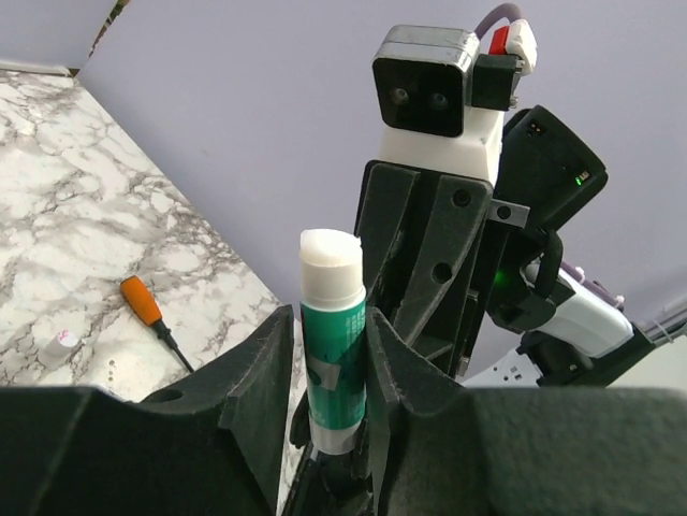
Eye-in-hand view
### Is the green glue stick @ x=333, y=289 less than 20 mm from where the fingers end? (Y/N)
N.

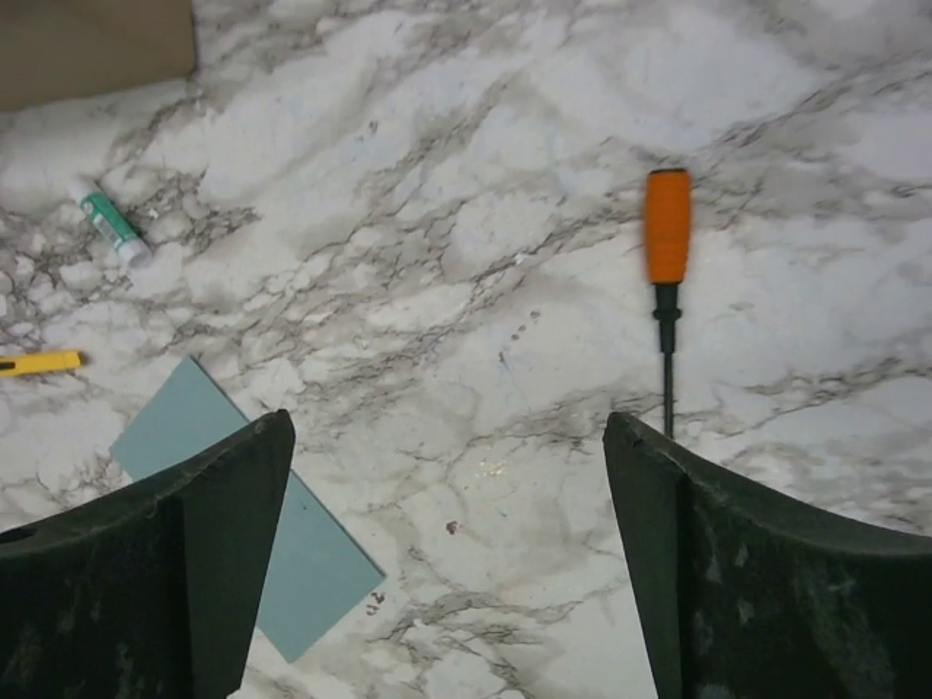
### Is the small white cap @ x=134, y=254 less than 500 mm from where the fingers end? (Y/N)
Y.

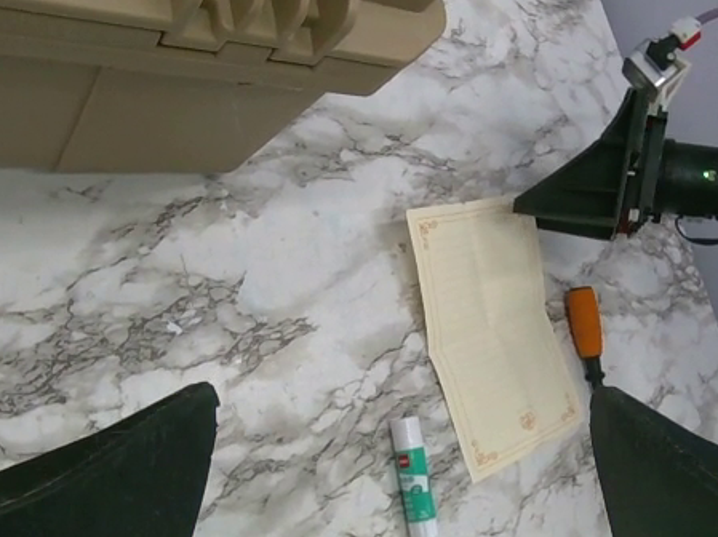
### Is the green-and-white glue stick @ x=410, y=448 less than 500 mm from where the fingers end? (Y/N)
Y.

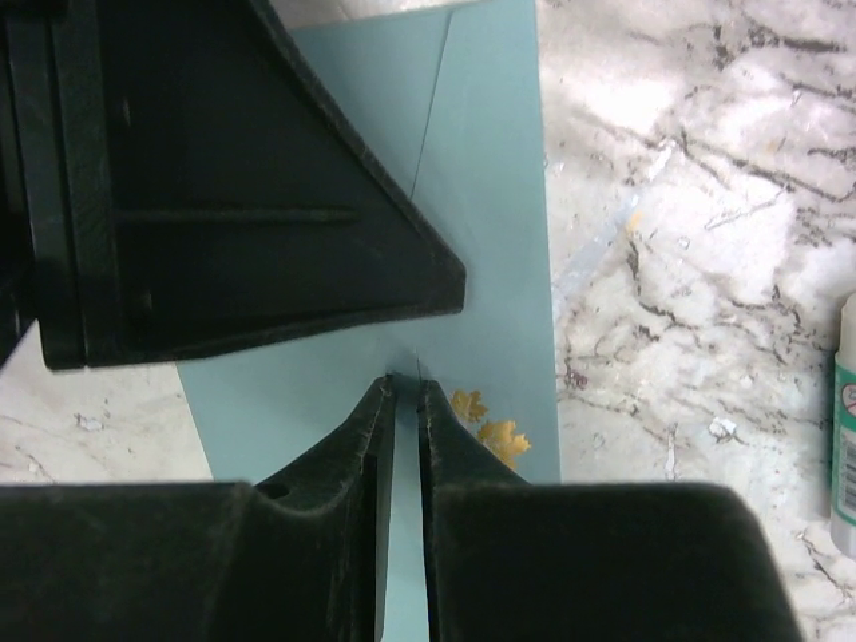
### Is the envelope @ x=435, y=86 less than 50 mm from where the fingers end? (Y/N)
N.

